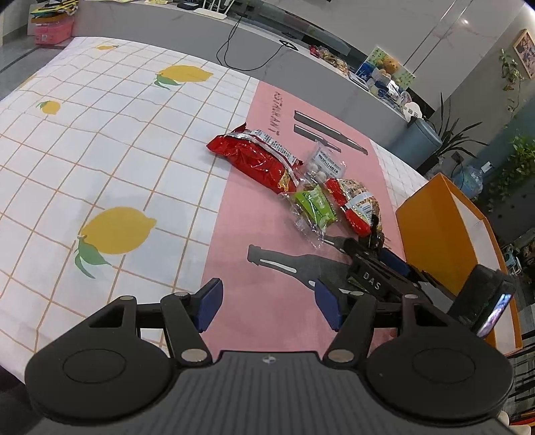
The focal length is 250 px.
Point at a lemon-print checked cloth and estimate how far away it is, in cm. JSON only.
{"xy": [112, 184], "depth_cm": 20.4}
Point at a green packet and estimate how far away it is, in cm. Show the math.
Position in the image: (313, 201)
Edges: (305, 190), (326, 228)
Apparent size = √((326 - 305)² + (228 - 190)²) = 43 px
Real size ≈ 4.5 cm
Distance from the camera = focal length · real size / apparent size = 250 · 4.5 / 43 = 26.2 cm
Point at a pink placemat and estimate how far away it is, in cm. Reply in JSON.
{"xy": [268, 310], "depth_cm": 21.0}
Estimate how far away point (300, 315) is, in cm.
22.1
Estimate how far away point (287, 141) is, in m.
0.363
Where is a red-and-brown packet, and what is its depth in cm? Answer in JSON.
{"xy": [253, 151], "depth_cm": 27.6}
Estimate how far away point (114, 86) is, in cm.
27.5
